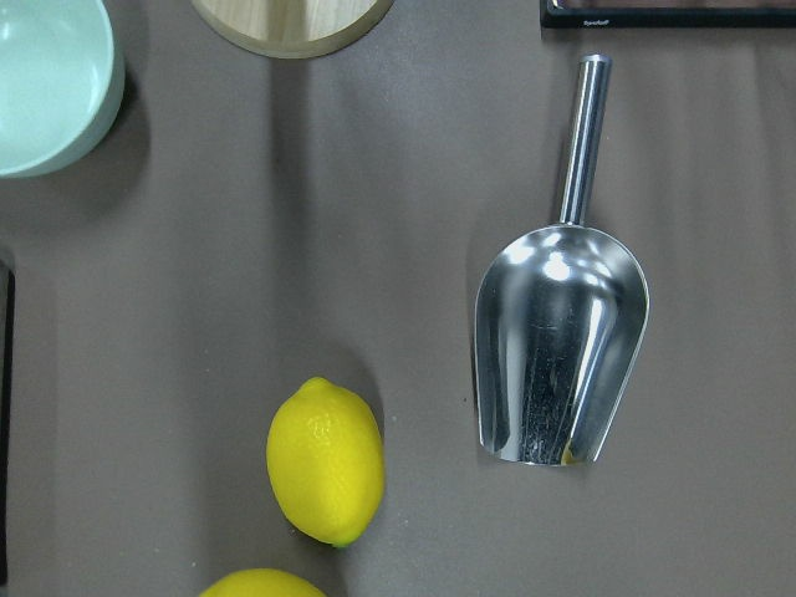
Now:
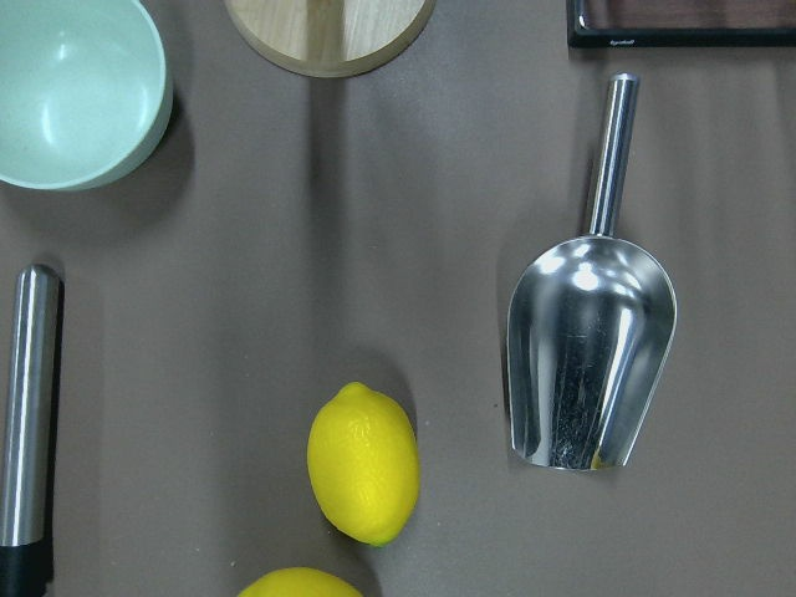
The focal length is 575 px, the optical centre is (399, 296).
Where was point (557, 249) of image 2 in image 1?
[527, 238]
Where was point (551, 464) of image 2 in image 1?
[521, 459]
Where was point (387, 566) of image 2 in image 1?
[354, 565]
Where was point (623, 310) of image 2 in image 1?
[595, 301]
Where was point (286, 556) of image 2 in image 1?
[249, 556]
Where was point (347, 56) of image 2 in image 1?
[310, 36]
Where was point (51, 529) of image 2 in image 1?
[4, 530]
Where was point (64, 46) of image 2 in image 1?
[8, 25]
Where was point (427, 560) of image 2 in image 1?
[394, 558]
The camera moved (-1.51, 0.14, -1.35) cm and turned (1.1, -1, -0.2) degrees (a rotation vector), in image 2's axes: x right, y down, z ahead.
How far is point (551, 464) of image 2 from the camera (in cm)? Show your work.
Same point in image 1: (521, 459)
Lens distortion: small
With the camera's turn undone = (521, 459) rotated by (-1.1, 1, 0.2) degrees = (532, 472)
Disparity in x = 532 - 551 = -19 px
Pixels from centre = 532 - 399 = 133 px
Depth = (focal length * move right - pixels from centre * move ahead) / disparity = (575 * (-1.51) - 133 * (-1.35)) / (-19) = (-868.25 - (-179.55)) / (-19) = -688.7 / (-19) = 36.2 cm
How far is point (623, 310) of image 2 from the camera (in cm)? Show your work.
Same point in image 1: (595, 301)
Lens distortion: small
With the camera's turn undone = (595, 301) rotated by (-1.1, 1, 0.2) degrees = (606, 313)
Disparity in x = 606 - 623 = -17 px
Pixels from centre = 606 - 399 = 207 px
Depth = (focal length * move right - pixels from centre * move ahead) / disparity = (575 * (-1.51) - 207 * (-1.35)) / (-17) = (-868.25 - (-279.45)) / (-17) = -588.8 / (-17) = 34.6 cm
